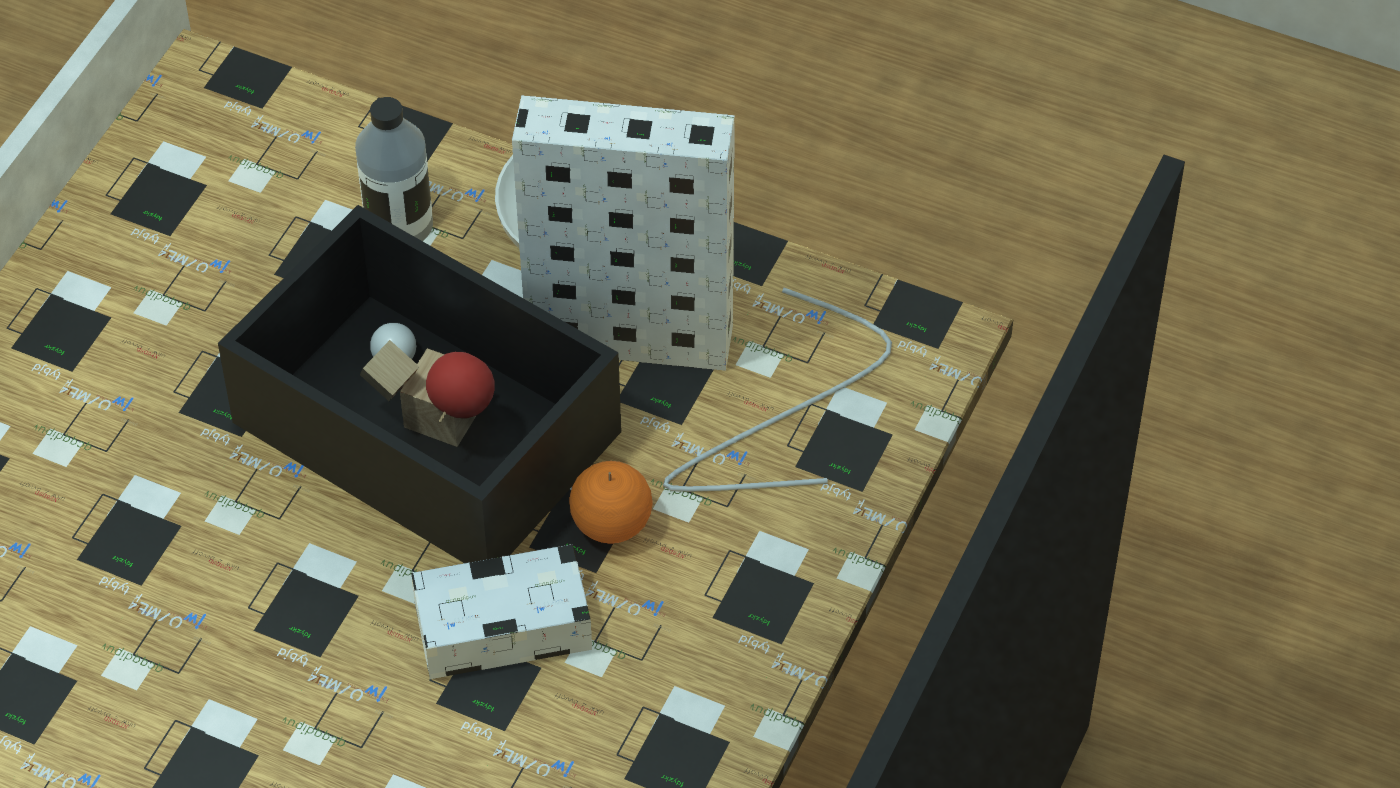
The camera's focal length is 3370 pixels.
Relative to the camera, is the block at pixel [389, 370] farther off than the spot at [746, 220]?
nope
Relative to the camera, is the spot at [1263, 190] farther off than the box at pixel [502, 611]?
yep
Relative to the camera, is the spot at [398, 181] farther off than the spot at [1168, 130]?
nope
Q: distance between the box at pixel [502, 611] and the block at pixel [389, 370] in meters? Use a full sentence.
The actual distance between the box at pixel [502, 611] and the block at pixel [389, 370] is close to 0.26 meters.
